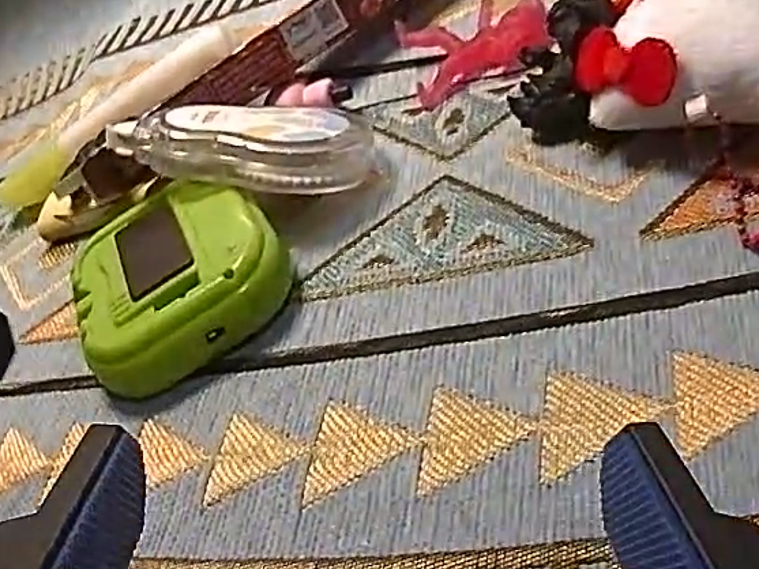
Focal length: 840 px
In a mirror-image copy of the picture, is the green gadget farther left than the red bow? no
Which side of the green gadget, left or right as the camera sees it, would you poke so that it slides closer to the red bow? left
